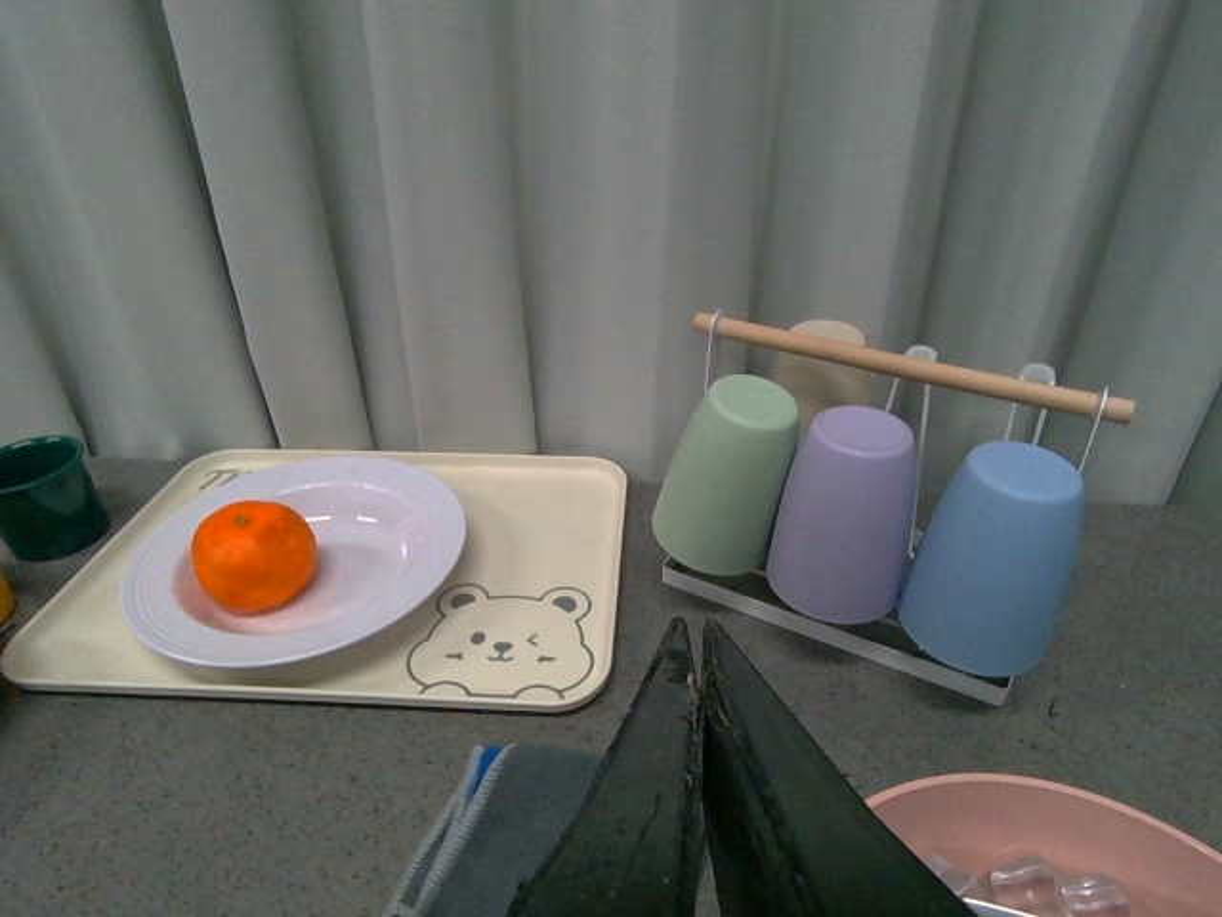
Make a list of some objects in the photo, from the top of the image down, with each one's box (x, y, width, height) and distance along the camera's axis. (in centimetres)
- cup drying rack: [661, 313, 475, 394]; 47.2 cm
- beige cup: [771, 319, 102, 117]; 50.2 cm
- green cup: [653, 374, 147, 201]; 43.8 cm
- purple cup: [766, 405, 152, 220]; 40.7 cm
- green cup: [0, 436, 111, 126]; 56.2 cm
- blue cup: [899, 441, 186, 237]; 37.3 cm
- beige bear tray: [0, 451, 626, 262]; 50.8 cm
- white plate: [120, 457, 346, 212]; 57.7 cm
- orange fruit: [191, 501, 126, 114]; 48.0 cm
- gray folded cloth: [384, 743, 217, 174]; 36.8 cm
- pink bowl: [867, 774, 355, 143]; 29.2 cm

